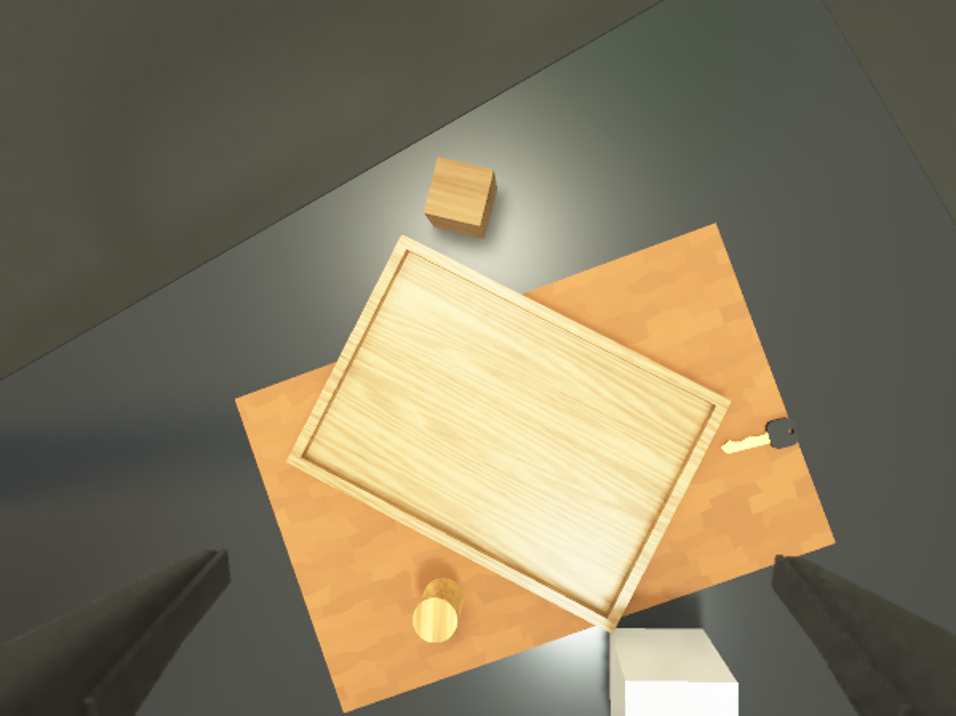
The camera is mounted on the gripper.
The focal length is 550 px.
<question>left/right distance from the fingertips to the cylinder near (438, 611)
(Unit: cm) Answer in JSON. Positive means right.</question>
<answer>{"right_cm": -4.3}</answer>
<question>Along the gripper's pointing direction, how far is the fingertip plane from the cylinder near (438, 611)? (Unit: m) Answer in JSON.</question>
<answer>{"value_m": 0.213}</answer>
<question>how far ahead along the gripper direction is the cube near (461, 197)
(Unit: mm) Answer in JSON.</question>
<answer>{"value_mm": 270}</answer>
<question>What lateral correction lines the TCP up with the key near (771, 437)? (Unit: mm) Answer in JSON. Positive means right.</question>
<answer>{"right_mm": 179}</answer>
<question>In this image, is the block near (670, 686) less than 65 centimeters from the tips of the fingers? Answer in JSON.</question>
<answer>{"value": true}</answer>
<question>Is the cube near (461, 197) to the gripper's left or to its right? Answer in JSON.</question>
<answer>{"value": "left"}</answer>
